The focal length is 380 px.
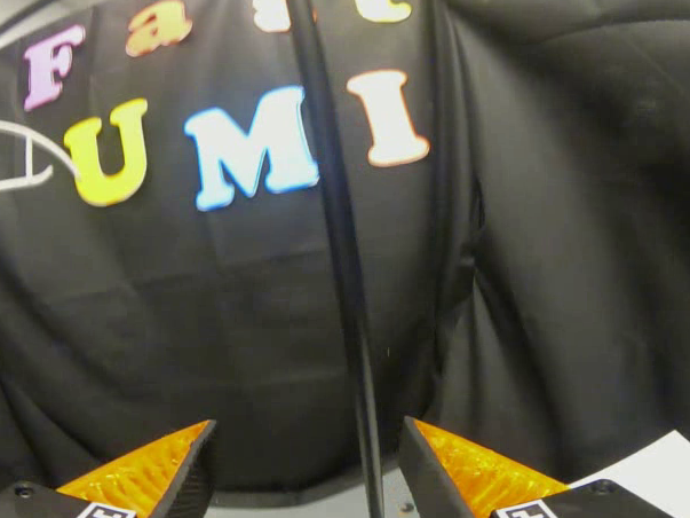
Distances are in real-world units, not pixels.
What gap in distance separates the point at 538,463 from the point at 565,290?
544 mm

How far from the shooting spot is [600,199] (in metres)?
0.584

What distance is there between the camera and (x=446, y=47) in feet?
2.762

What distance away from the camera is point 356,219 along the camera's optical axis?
0.892 meters

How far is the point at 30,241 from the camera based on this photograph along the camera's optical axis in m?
0.767

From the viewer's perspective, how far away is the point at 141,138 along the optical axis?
833 millimetres

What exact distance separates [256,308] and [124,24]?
1.143 meters

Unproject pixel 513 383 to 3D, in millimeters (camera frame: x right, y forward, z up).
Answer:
(456, 855, -366)

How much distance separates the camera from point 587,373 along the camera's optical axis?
623 mm

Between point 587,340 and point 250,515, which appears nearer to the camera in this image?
point 587,340

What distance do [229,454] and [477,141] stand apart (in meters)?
1.182

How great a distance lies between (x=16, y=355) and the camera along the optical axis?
0.738 metres

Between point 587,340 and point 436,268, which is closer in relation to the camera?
point 587,340

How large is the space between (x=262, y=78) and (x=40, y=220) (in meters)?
0.776

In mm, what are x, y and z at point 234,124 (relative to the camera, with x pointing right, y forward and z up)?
(-278, 857, 396)

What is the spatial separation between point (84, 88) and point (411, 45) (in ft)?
3.247

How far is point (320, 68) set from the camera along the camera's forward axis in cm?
20.5

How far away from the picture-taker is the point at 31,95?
2.554 feet

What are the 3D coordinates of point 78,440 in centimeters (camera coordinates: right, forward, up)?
(-87.6, 83.6, -68.5)

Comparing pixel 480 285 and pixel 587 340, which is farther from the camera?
pixel 480 285

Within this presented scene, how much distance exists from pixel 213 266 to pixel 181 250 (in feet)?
0.318
